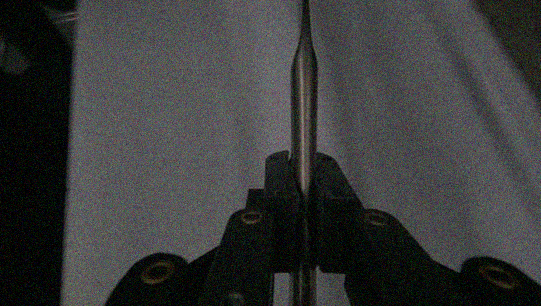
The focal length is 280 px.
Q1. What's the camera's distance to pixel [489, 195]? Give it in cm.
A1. It's roughly 13.8 centimetres from the lens.

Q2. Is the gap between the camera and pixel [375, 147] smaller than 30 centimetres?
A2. yes

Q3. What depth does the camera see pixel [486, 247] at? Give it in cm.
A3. 13.0 centimetres or so.

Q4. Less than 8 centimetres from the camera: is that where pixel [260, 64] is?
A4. no

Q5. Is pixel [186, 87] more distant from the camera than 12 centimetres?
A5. yes

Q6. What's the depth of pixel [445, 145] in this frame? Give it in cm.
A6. 14.8 centimetres, roughly.

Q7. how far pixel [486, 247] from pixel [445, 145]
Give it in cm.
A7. ~5.2 centimetres

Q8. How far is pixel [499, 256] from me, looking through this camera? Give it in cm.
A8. Estimated at 12.8 centimetres.

